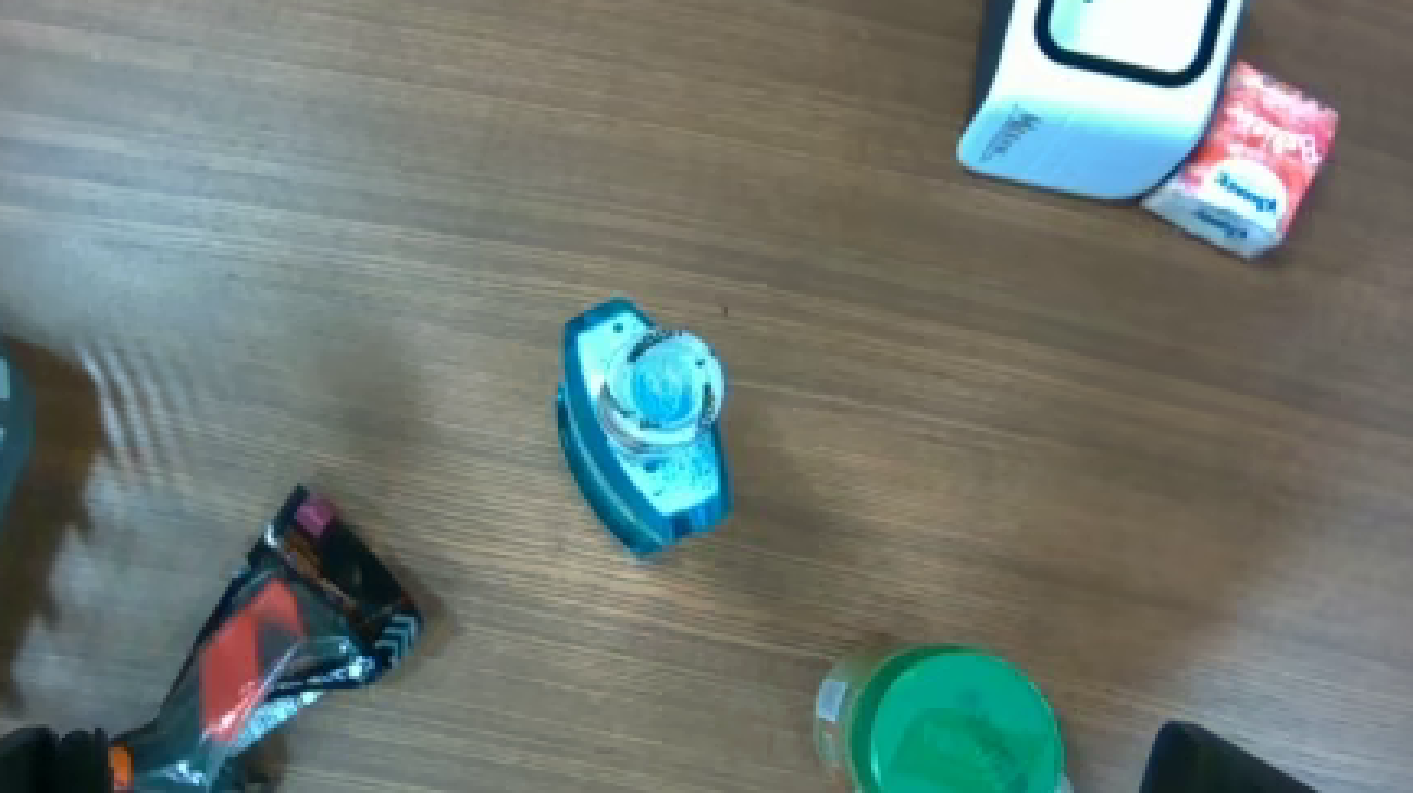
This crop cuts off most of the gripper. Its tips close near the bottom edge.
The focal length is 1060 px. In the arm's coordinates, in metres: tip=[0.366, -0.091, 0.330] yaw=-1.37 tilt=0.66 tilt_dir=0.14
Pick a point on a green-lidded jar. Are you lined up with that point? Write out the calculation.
Green-lidded jar: pixel (931, 716)
Spot straight below the gripper: (566, 665)
Gap right in the image ~ 0.121 m
Gap up in the image ~ -0.013 m
Image right, in the arm's axes = (cos(yaw), sin(yaw)) = (cos(-1.37), sin(-1.37)) = (0.199, -0.980)
Image up, in the arm's axes = (-sin(yaw), cos(yaw)) = (0.980, 0.199)
Move = gap right * image right + gap up * image up = 0.121 * (0.199, -0.980) + (-0.013) * (0.980, 0.199) = (0.011, -0.121) m
New position = tip + move = (0.366, -0.091) + (0.011, -0.121) = (0.377, -0.212) m
Length of the move = sqrt(0.011**2 + (-0.121)**2) = 0.121 m
Lined up (within 0.02 m)? 0.121 >= 0.02, so no
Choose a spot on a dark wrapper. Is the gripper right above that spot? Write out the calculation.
Dark wrapper: pixel (308, 631)
Spot straight below the gripper: (566, 665)
Gap right in the image ~ -0.101 m
Gap up in the image ~ 0.011 m
Image right, in the arm's axes = (cos(yaw), sin(yaw)) = (cos(-1.37), sin(-1.37)) = (0.199, -0.980)
Image up, in the arm's axes = (-sin(yaw), cos(yaw)) = (0.980, 0.199)
Move = gap right * image right + gap up * image up = -0.101 * (0.199, -0.980) + 0.011 * (0.980, 0.199) = (-0.009, 0.101) m
New position = tip + move = (0.366, -0.091) + (-0.009, 0.101) = (0.357, 0.010) m
Length of the move = sqrt((-0.009)**2 + 0.101**2) = 0.101 m
Lined up (within 0.02 m)? 0.101 >= 0.02, so no
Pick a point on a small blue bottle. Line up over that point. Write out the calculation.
Small blue bottle: pixel (644, 376)
Spot straight below the gripper: (566, 665)
Gap right in the image ~ 0.017 m
Gap up in the image ~ 0.078 m
Image right, in the arm's axes = (cos(yaw), sin(yaw)) = (cos(-1.37), sin(-1.37)) = (0.199, -0.980)
Image up, in the arm's axes = (-sin(yaw), cos(yaw)) = (0.980, 0.199)
Move = gap right * image right + gap up * image up = 0.017 * (0.199, -0.980) + 0.078 * (0.980, 0.199) = (0.080, -0.001) m
New position = tip + move = (0.366, -0.091) + (0.080, -0.001) = (0.446, -0.092) m
Length of the move = sqrt(0.080**2 + (-0.001)**2) = 0.080 m
Lined up to begin with (within 0.02 m)? 0.080 >= 0.02, so no
